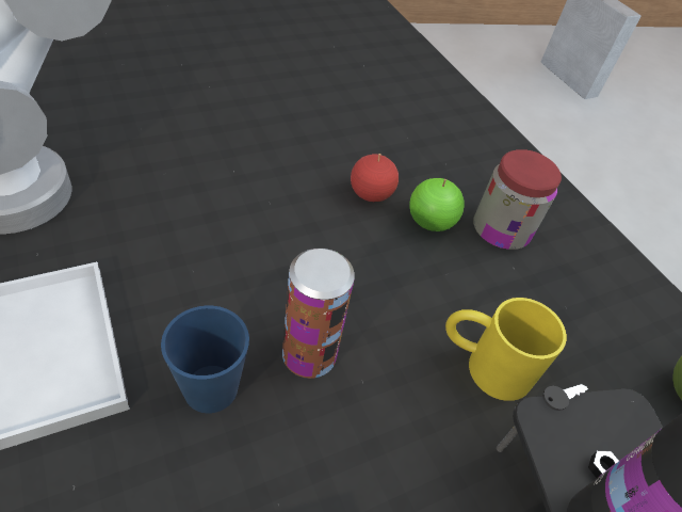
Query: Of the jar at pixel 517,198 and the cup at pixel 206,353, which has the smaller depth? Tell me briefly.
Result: The cup is closer to the camera.
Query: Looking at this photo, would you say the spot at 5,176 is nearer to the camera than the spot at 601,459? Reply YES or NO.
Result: NO
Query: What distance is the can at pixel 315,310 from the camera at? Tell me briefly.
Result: Roughly 44.4 cm.
